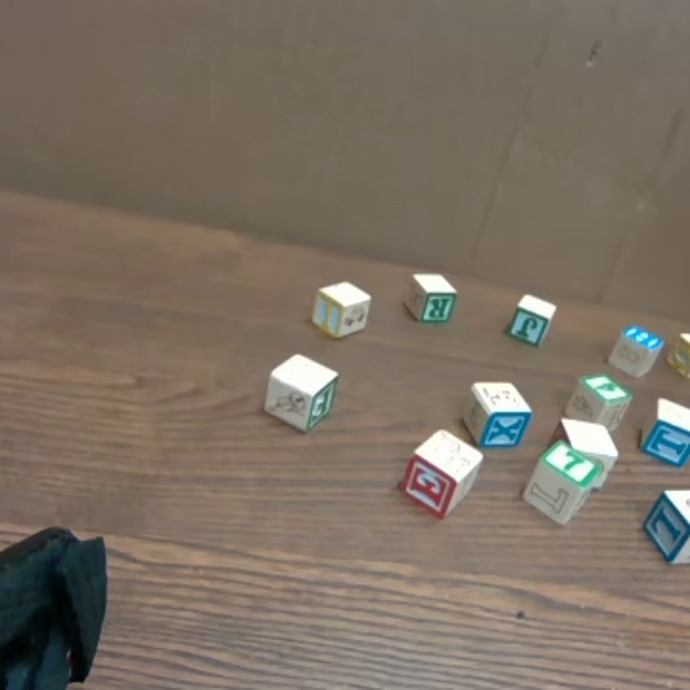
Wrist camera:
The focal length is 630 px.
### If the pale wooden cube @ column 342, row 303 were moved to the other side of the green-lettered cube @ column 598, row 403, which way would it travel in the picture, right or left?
Right

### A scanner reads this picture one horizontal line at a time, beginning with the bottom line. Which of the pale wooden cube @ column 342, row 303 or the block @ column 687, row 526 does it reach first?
The block

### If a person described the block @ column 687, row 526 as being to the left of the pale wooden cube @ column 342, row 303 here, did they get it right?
No

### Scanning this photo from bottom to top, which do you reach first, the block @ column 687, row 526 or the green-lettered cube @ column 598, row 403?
The block

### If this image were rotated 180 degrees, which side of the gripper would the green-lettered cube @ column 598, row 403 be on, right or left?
Left

